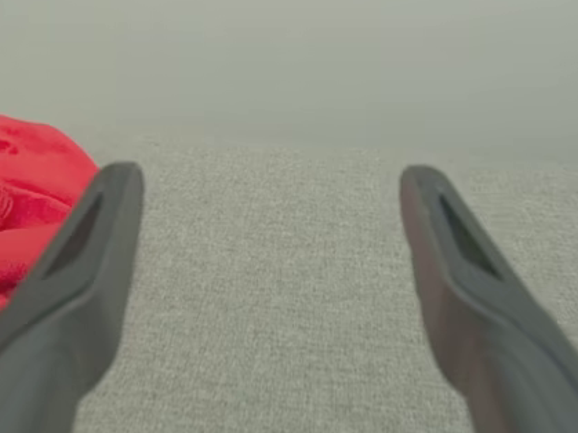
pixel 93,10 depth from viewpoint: 27.3 inches
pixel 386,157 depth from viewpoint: 16.1 inches
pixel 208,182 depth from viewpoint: 14.8 inches
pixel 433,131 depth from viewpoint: 28.0 inches
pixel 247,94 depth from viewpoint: 28.4 inches
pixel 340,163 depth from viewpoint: 15.9 inches
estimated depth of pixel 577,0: 24.3 inches
